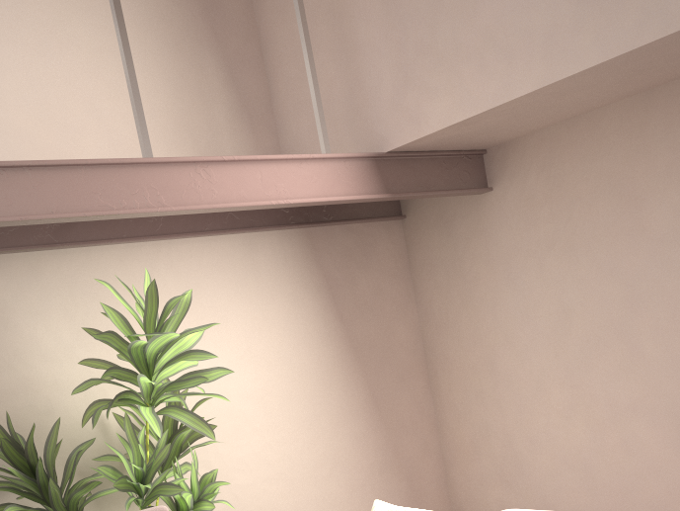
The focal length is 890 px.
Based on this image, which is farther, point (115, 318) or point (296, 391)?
point (296, 391)

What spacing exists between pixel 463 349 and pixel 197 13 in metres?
2.20

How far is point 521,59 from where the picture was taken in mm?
3714

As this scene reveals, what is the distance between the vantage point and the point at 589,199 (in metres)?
4.31

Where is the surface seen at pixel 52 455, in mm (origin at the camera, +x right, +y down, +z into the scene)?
(-1151, 793, 3575)

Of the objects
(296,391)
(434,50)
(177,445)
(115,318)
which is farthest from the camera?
(296,391)

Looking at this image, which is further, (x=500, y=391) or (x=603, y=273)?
(x=500, y=391)

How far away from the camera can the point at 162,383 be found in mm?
3840

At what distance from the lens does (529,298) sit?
15.2ft

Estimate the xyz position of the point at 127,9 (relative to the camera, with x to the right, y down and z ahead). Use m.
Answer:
(-0.99, -1.12, 4.67)

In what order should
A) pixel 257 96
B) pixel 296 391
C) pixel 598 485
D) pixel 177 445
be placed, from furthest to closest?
pixel 257 96 → pixel 296 391 → pixel 598 485 → pixel 177 445

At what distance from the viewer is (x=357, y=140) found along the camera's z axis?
14.9ft

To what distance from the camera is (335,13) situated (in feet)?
15.1

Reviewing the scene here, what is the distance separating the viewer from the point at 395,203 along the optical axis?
5338 millimetres

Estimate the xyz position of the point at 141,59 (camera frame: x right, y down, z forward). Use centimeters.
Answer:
(-94, -90, 467)

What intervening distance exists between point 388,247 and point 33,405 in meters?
2.21

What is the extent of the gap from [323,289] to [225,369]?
1388 millimetres

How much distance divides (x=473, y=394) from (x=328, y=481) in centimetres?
97

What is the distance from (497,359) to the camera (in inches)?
190

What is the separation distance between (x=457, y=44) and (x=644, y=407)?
1.82 metres

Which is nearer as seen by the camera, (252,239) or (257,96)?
(252,239)

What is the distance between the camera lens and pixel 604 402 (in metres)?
4.29

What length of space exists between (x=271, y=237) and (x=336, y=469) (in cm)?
127
